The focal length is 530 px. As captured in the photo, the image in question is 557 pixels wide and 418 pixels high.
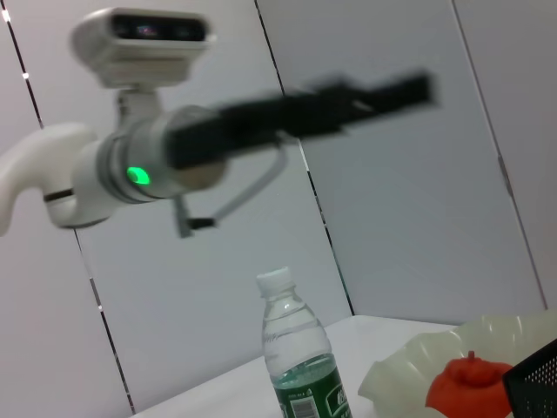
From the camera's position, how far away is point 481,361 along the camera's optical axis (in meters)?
0.437

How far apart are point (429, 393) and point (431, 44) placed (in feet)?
1.348

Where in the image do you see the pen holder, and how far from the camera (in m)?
(537, 387), 0.265 m

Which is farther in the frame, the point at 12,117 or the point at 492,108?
the point at 12,117

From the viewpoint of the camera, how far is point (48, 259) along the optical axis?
0.797m

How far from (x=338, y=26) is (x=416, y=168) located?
24.5 centimetres

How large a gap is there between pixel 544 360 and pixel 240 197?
66.2cm

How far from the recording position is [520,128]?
0.572 meters

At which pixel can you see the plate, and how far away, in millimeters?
(409,370), 519 millimeters

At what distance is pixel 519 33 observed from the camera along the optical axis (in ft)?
1.781

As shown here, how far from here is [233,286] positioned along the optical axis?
898mm

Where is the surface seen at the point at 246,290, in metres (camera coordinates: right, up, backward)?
(-0.065, -0.138, -0.905)

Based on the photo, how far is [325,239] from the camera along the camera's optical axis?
96.8 cm

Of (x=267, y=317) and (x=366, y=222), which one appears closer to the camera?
(x=267, y=317)

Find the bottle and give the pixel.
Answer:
[296,367]

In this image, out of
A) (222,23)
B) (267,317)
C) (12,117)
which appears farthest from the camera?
(222,23)

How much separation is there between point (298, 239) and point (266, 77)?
0.980 ft

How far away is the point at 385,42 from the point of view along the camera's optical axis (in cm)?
70.8

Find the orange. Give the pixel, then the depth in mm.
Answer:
[468, 387], 417 mm

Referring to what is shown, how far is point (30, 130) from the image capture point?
803 millimetres

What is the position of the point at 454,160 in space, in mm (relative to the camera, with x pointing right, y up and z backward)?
(213, 62, -663)
